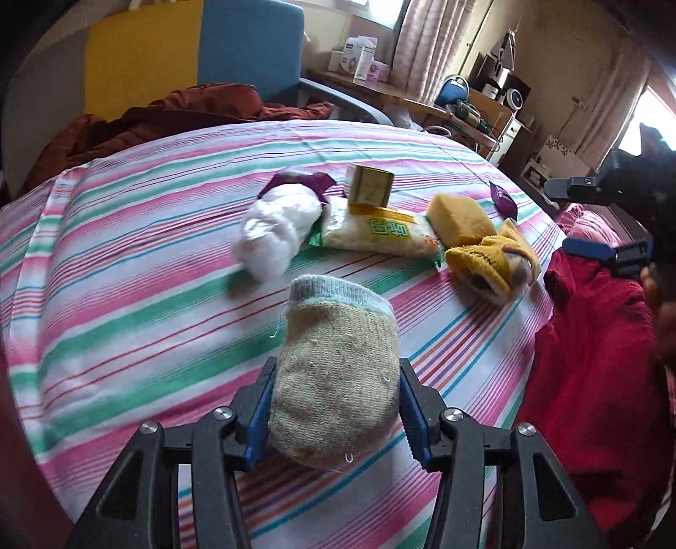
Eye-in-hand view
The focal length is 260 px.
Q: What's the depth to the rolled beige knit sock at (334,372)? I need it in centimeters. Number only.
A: 9.3
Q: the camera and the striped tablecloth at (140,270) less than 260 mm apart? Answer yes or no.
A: yes
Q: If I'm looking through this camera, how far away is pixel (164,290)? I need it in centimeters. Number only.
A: 13.5
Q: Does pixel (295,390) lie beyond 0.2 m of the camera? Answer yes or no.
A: no
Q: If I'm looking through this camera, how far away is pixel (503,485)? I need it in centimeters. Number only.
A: 5.2
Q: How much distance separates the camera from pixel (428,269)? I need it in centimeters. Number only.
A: 20.5
